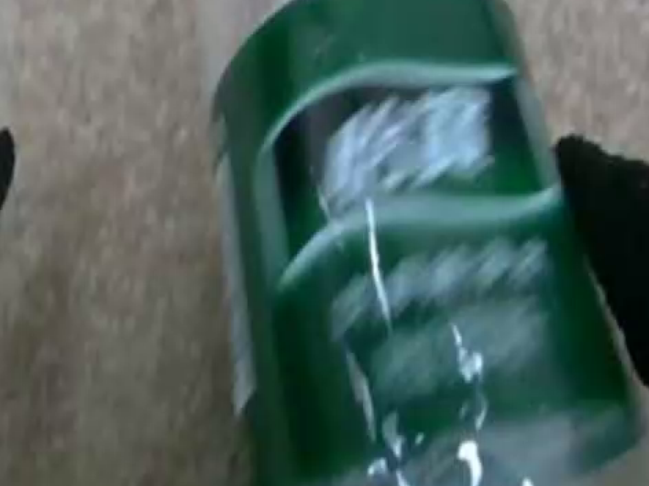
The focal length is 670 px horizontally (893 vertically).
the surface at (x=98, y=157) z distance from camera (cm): 15.0
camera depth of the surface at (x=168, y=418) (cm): 13.9
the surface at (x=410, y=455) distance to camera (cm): 8.9
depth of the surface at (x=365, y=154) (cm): 9.8
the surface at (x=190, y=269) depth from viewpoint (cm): 14.8
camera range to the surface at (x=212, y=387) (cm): 14.2
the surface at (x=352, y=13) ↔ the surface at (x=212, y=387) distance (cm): 6.9
